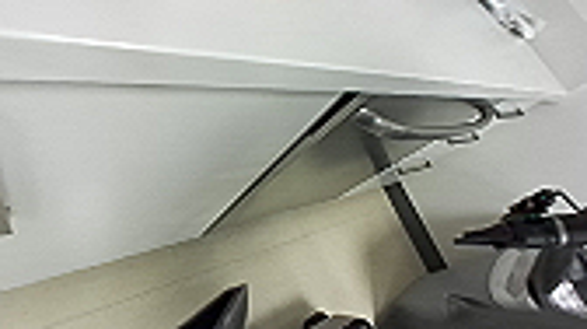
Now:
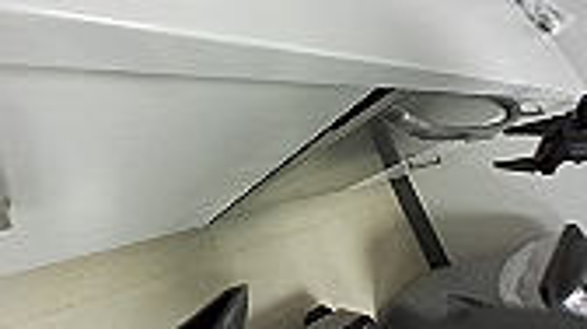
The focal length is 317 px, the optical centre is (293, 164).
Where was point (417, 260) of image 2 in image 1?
[414, 264]
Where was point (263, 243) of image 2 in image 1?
[260, 252]
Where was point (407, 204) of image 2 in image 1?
[402, 211]
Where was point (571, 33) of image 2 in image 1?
[544, 37]
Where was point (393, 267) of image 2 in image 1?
[390, 273]
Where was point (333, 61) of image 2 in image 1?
[294, 69]
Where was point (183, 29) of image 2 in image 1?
[153, 46]
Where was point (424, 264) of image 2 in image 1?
[421, 268]
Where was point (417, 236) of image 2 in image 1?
[414, 241]
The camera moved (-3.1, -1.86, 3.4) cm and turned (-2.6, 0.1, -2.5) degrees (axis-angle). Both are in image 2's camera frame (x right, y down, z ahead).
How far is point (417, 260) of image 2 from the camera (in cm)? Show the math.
Same point in image 1: (414, 264)
Lens distortion: small
With the camera's turn undone = (414, 264) rotated by (2.6, -0.1, 2.5) degrees = (408, 253)
Shift in x = 408 − 417 = -9 px, too small to triangulate
Depth by eye ≈ 159.4 cm
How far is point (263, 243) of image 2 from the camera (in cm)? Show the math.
Same point in image 1: (260, 252)
Lens distortion: small
With the camera's turn undone = (260, 252) rotated by (2.6, -0.1, 2.5) degrees = (256, 235)
Shift in y = 235 − 243 = -8 px, too small to triangulate
Depth by eye ≈ 115.4 cm
